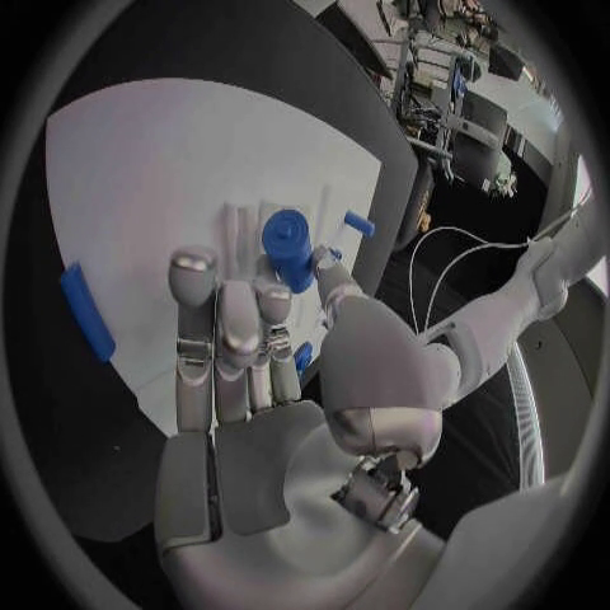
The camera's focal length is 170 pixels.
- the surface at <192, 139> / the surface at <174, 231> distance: 48 mm
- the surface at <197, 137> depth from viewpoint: 72 mm
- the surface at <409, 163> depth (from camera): 377 mm
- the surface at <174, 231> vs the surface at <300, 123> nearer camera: the surface at <174, 231>
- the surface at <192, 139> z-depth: 71 mm
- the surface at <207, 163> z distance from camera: 85 mm
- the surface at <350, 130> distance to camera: 163 mm
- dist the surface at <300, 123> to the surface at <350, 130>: 91 mm
